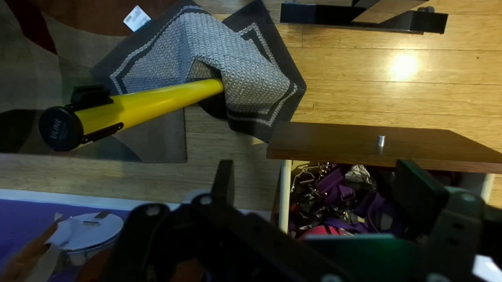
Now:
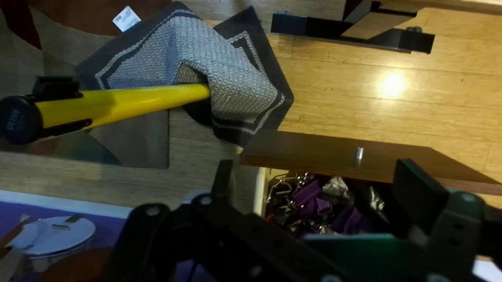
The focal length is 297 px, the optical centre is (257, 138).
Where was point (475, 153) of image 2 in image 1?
[493, 131]
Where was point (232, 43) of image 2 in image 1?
[241, 36]
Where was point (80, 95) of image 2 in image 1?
[111, 101]
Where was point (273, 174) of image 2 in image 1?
[295, 164]
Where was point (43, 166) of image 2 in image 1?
[67, 166]
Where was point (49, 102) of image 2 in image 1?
[86, 110]
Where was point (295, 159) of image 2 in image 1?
[315, 150]
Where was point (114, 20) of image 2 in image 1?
[125, 20]
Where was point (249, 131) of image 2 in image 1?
[264, 121]
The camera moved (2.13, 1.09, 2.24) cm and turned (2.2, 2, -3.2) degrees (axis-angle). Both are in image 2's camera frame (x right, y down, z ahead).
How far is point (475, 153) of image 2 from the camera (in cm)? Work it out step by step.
Same point in image 1: (493, 131)
Lens distortion: small
With the camera's turn undone = (493, 131) rotated by (-2.2, -2, 3.2) degrees = (476, 155)
Disparity in y = 155 − 153 = 2 px, too small to triangulate
Estimated depth ≈ 131.9 cm
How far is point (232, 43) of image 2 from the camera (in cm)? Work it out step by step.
Same point in image 1: (241, 36)
Lens distortion: small
With the camera's turn undone = (241, 36) rotated by (-2.2, -2, 3.2) degrees = (236, 47)
Disparity in x = 236 − 232 = 4 px, too small to triangulate
Estimated depth ≈ 135.5 cm
